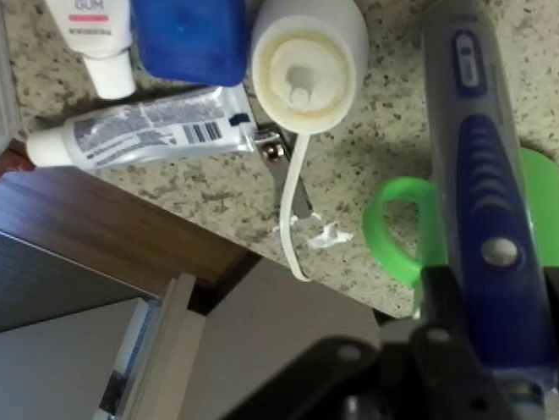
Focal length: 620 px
Q: I'd like to know the distance between point column 67, row 173 and the counter at column 387, row 123. Report lengths in centimeters.
A: 156.6 cm
Q: Using depth, how far is the charger at column 309, row 51 from point column 140, row 187 in centimeters?
A: 14.3 cm
Q: Distance of point column 500, row 230 from the lens in centimeters?
A: 15.7 cm
Q: From this vantage point, how far off is the charger at column 309, row 51 in centimeters?
A: 23.2 cm
